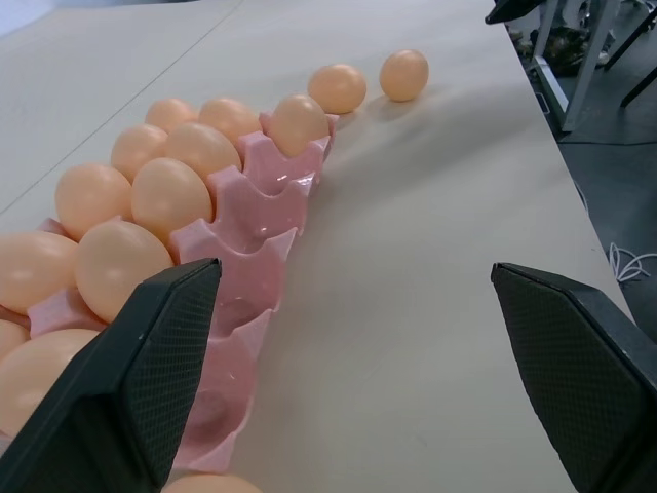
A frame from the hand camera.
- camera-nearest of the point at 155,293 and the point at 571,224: The point at 155,293
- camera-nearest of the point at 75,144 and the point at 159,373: The point at 159,373
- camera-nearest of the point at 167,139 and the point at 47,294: The point at 47,294
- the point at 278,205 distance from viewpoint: 0.22m
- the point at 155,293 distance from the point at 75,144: 0.37m
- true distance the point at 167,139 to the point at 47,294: 0.10m
